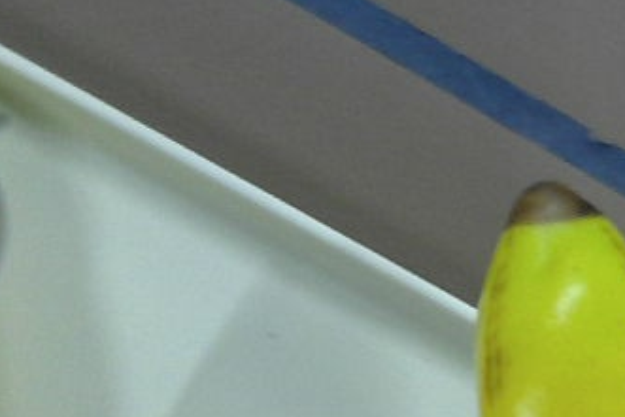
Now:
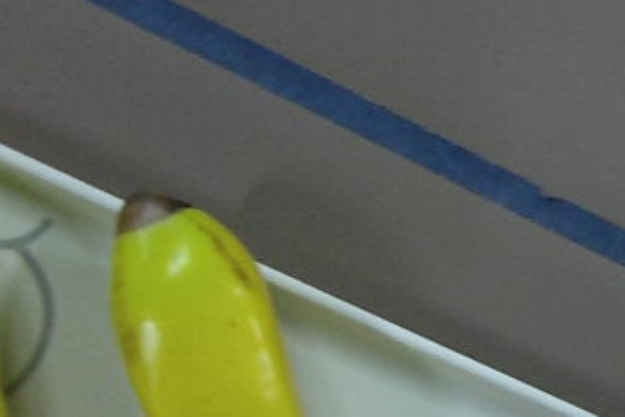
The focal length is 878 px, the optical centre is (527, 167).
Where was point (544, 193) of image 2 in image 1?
[595, 136]
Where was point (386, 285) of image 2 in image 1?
[397, 229]
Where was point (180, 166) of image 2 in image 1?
[164, 68]
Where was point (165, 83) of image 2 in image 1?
out of view
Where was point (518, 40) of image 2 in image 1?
out of view
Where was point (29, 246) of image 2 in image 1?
out of view
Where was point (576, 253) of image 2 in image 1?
out of view
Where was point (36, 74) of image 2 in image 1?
out of view
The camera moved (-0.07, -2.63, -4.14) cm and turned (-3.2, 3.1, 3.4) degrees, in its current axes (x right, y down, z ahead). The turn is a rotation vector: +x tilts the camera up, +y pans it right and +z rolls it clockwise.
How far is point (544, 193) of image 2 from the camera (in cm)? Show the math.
Match in image 1: (595, 136)
Lens distortion: small
Corrected for the turn = (595, 136) rotated by (3.2, -3.1, -3.4) degrees = (544, 84)
Parallax in y = 84 − 193 = -109 px
Pixels from centre = 84 − 167 = -83 px
Depth = (focal length × move down − pixels from centre × move ahead) / parallax = (878 × (-2.63) − (-83) × (-4.14)) / (-109) = (-2309.14 − 343.62) / (-109) = -2652.76 / (-109) = 24.3 cm
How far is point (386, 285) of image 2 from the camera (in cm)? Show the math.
Match in image 1: (397, 229)
Lens distortion: small
Corrected for the turn = (397, 229) rotated by (3.2, -3.1, -3.4) degrees = (351, 189)
Parallax in y = 189 − 285 = -96 px
Pixels from centre = 189 − 167 = 22 px
Depth = (focal length × move down − pixels from centre × move ahead) / parallax = (878 × (-2.63) − 22 × (-4.14)) / (-96) = (-2309.14 − (-91.08)) / (-96) = -2218.06 / (-96) = 23.1 cm
